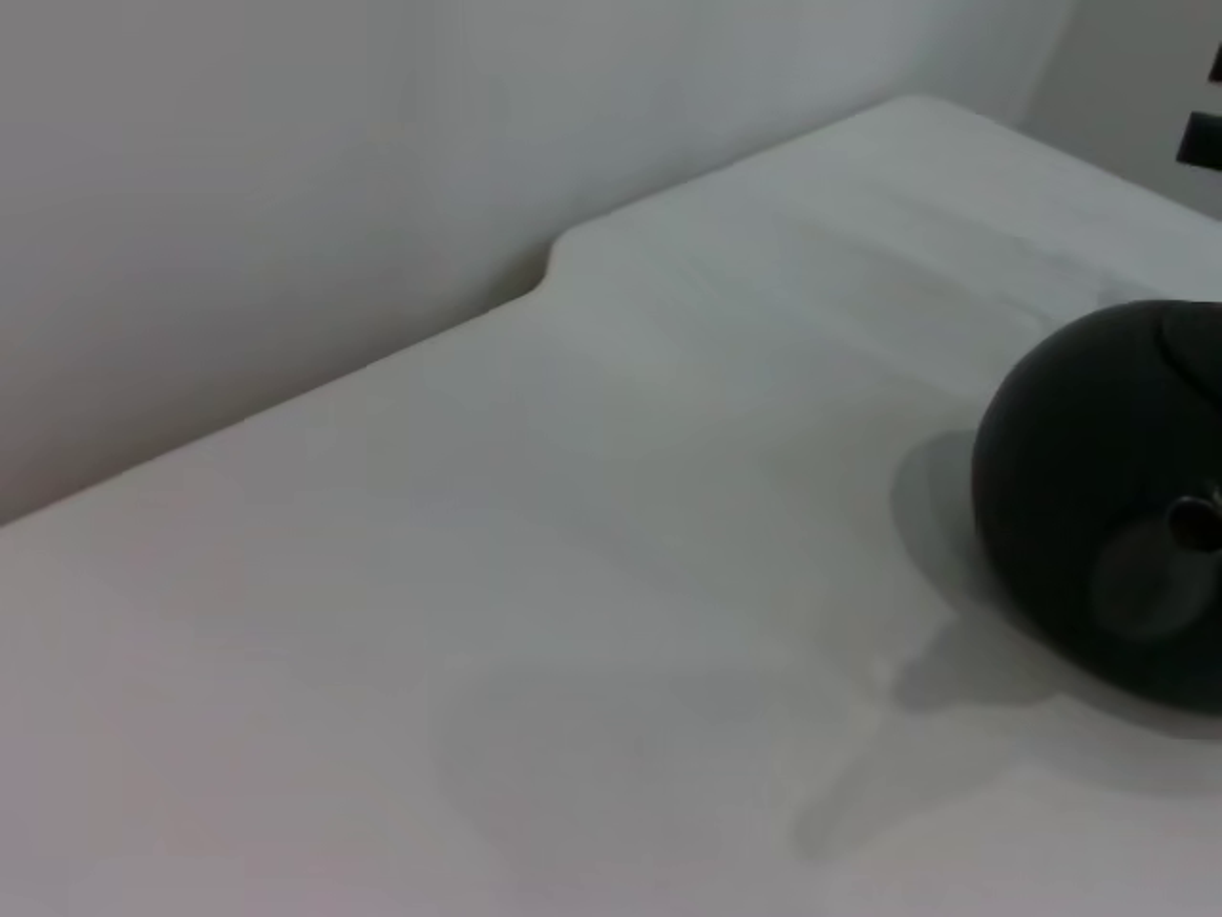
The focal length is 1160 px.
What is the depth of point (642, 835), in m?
0.272
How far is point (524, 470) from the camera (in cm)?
36.9
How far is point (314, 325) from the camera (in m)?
0.397
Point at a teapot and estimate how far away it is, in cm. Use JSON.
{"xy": [1108, 497], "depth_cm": 30.7}
